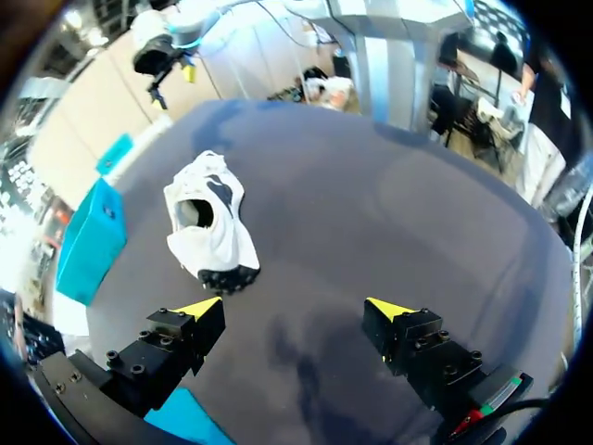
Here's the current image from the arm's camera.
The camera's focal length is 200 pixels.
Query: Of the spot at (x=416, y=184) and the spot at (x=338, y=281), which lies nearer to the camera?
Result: the spot at (x=338, y=281)
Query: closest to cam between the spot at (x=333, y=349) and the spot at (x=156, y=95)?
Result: the spot at (x=333, y=349)
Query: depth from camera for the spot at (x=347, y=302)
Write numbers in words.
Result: twenty-one centimetres
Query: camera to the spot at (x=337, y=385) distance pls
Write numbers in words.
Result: sixteen centimetres
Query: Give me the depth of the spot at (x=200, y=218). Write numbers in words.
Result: twenty-nine centimetres
